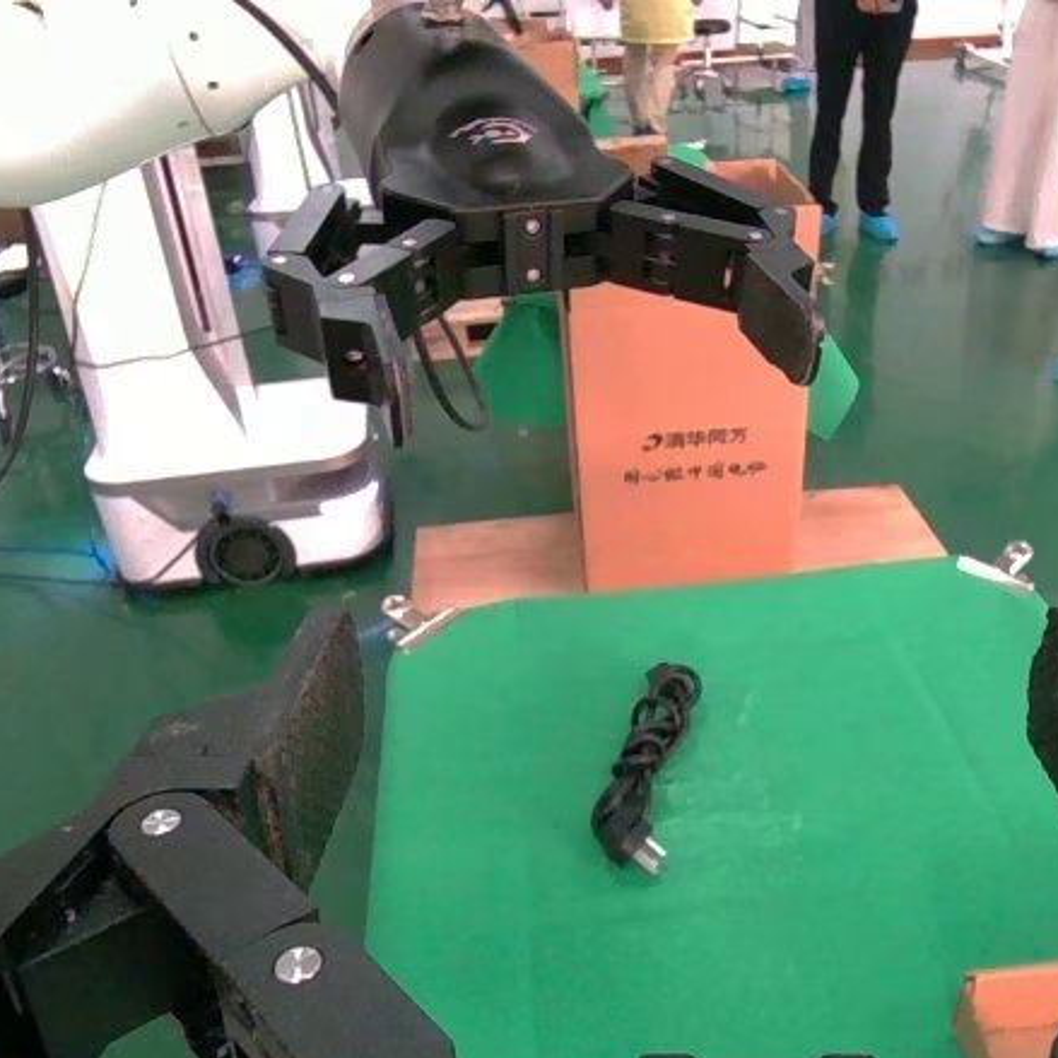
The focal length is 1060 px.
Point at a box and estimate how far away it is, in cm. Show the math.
Pixel: (690, 410)
Edges: (571, 440), (806, 425)
Size in the image = √((806 - 571)² + (440 - 425)²) = 235 px
True size ≈ 38.3 cm
Distance = focal length × true size / size in the image = 1060 × 38.3 / 235 = 172.8 cm
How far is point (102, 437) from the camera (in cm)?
198.4
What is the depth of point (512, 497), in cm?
241.6
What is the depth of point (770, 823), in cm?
75.5
